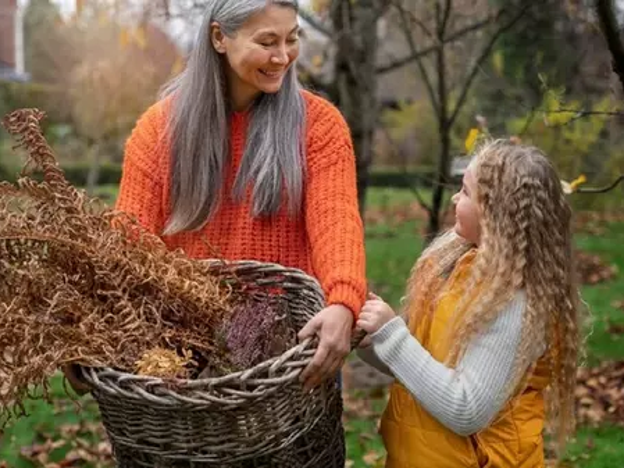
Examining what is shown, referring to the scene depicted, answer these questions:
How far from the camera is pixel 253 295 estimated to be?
100 inches

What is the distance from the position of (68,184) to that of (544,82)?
1.78 meters

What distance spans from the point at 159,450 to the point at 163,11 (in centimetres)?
431

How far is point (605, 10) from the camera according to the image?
316cm

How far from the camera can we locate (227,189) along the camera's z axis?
2.77 metres

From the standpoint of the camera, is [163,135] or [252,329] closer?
[252,329]

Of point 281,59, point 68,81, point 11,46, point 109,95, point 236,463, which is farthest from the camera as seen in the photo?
point 11,46

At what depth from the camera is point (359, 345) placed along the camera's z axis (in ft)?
8.04

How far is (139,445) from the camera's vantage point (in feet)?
7.17

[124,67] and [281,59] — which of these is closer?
[281,59]

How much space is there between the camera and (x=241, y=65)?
2661mm

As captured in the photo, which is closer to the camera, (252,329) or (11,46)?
(252,329)

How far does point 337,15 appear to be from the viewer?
19.9 feet

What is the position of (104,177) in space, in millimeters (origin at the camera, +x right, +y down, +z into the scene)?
(-4584, -1261, 23874)

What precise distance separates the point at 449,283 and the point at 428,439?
360 mm

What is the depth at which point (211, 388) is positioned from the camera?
2059 mm

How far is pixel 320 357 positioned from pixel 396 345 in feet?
0.81

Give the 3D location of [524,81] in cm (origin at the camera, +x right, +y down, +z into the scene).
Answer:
(269, -194, 1371)

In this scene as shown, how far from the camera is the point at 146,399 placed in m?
2.05

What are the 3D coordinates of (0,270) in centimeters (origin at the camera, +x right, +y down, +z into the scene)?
(-67, 8, 232)

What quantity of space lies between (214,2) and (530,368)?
120cm

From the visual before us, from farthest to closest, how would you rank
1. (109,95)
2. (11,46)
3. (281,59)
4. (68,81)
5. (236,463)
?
1. (11,46)
2. (68,81)
3. (109,95)
4. (281,59)
5. (236,463)

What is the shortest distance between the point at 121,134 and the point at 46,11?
20.5 metres
